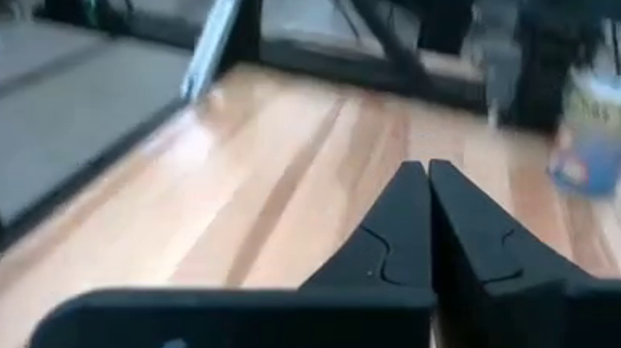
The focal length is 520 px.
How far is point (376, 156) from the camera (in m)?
0.497
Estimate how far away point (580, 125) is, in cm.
46.9
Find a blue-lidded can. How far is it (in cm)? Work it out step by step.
Location: (605, 117)
Edge pixels: (584, 195), (614, 75)
Size in pixels = √((614 − 584)² + (195 − 75)²) = 124 px
True size ≈ 11.4 cm
Distance from the camera = focal length × true size / size in pixels = 520 × 11.4 / 124 = 47.8 cm
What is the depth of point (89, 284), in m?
0.305
